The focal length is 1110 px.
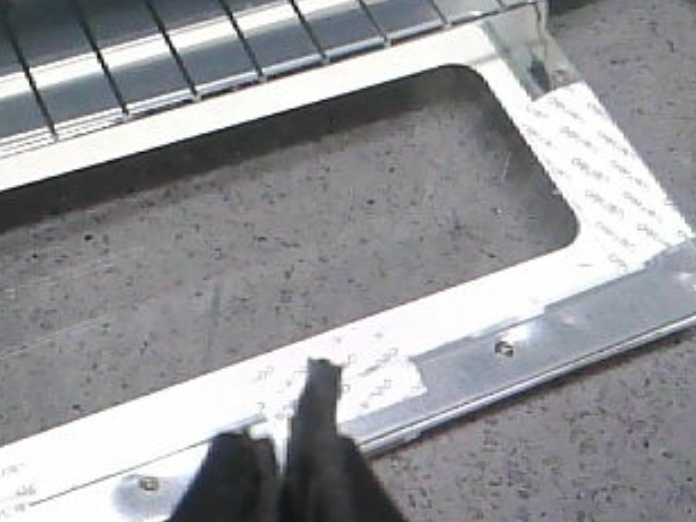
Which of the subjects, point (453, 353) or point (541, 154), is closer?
point (453, 353)

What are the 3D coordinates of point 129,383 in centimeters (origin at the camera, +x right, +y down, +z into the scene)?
(-7.4, 4.1, 37.0)

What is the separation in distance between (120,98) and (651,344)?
0.678 ft

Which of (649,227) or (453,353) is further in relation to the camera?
(649,227)

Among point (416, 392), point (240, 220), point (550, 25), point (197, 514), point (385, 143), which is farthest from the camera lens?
point (550, 25)

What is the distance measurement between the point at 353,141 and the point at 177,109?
0.081 metres

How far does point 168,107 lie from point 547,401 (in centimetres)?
16.7

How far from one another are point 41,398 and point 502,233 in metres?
0.179

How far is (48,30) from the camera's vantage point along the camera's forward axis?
15.61 inches

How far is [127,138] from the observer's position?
0.379m

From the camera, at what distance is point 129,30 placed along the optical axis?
1.317 feet

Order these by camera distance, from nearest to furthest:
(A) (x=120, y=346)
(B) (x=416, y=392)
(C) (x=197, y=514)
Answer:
1. (C) (x=197, y=514)
2. (B) (x=416, y=392)
3. (A) (x=120, y=346)

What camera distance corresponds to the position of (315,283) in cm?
40.0

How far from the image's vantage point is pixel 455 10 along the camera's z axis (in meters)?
0.429

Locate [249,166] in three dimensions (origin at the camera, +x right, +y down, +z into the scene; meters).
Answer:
(-0.038, -0.037, 0.427)

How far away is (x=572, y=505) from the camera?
36.4 cm

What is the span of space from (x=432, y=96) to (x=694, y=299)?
0.142 metres

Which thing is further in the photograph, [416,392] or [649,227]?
[649,227]

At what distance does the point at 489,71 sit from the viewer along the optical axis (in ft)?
1.373

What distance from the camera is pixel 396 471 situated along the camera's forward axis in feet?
1.194

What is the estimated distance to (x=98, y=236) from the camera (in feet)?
1.316

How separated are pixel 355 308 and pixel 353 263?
0.064 ft

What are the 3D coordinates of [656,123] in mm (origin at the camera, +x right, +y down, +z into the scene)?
(126, -56, 462)
